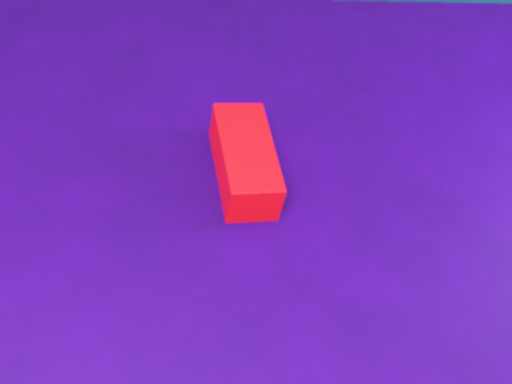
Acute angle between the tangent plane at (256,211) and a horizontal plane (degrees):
90
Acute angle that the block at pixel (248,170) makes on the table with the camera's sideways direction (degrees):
79
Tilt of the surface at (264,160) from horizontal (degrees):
0
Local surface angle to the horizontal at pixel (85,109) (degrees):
0
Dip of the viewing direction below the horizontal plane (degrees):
49
